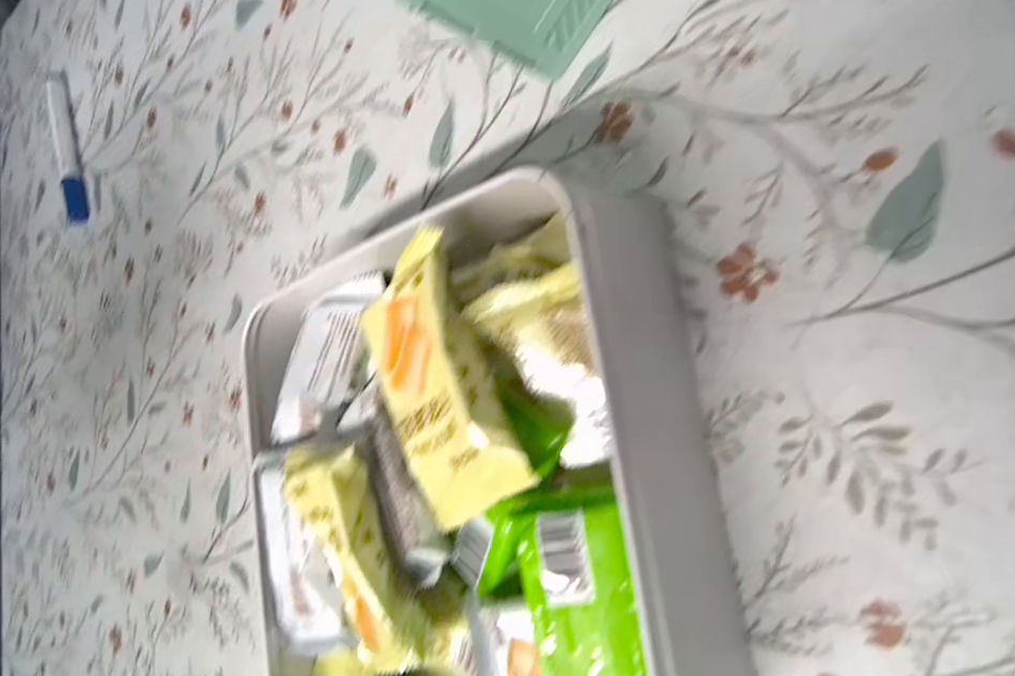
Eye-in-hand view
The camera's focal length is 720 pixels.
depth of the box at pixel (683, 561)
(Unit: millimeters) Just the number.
219
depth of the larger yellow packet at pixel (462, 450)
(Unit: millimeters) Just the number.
229
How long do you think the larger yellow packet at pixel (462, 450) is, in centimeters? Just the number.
8.0
